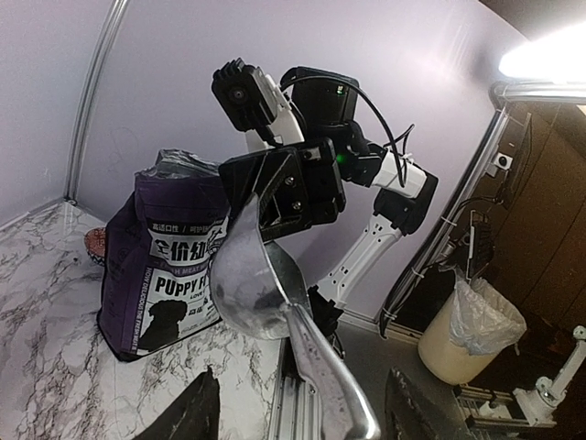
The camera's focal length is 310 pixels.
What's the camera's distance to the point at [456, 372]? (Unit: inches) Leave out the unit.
26.6
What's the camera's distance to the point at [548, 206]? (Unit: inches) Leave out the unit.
93.5
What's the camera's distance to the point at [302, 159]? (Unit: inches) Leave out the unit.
10.0
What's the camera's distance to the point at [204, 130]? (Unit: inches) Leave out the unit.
28.0
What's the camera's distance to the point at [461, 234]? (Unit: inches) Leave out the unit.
29.3
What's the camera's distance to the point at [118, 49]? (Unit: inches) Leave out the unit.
25.1
